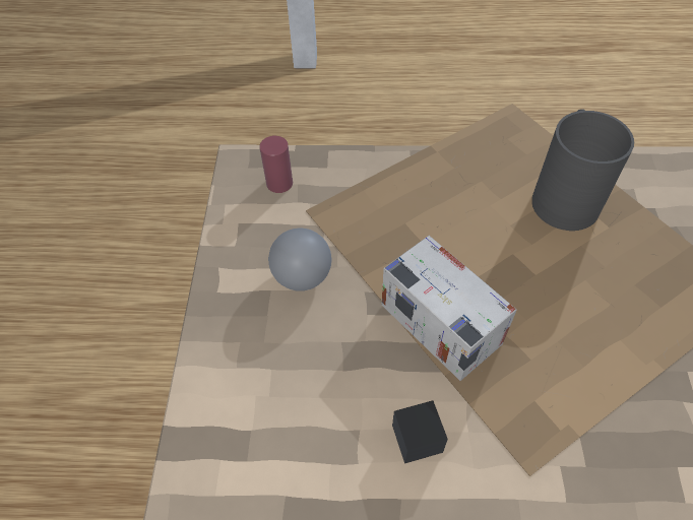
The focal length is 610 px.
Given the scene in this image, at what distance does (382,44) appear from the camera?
6.911 feet

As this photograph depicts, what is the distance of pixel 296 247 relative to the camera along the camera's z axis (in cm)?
61.1

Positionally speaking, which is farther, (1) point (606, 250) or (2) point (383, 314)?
(1) point (606, 250)

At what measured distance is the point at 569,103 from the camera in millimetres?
1913

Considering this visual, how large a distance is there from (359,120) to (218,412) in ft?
4.711

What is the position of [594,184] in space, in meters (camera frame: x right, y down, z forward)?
(0.260, -0.079, 0.635)

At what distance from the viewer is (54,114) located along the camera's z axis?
1.924 metres

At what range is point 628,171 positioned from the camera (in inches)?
29.66

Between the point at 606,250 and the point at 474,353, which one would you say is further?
the point at 606,250

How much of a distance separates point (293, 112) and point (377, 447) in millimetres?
1509

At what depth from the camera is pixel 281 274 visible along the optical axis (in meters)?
0.618

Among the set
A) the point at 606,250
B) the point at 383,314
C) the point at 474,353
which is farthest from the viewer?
the point at 606,250

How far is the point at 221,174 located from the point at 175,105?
4.257ft

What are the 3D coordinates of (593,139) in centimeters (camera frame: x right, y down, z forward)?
(27.8, -13.5, 68.0)

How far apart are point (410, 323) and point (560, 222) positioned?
0.225m

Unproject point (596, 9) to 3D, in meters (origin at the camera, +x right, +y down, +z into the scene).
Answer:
(0.907, -0.907, 2.205)

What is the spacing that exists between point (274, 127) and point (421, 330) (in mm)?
1391

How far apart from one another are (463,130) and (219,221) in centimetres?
33.9

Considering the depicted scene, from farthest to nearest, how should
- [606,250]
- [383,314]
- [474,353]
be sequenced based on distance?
[606,250]
[383,314]
[474,353]

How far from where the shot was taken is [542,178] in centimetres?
68.4

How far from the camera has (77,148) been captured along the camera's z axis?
6.010 feet

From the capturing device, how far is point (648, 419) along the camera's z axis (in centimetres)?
56.7
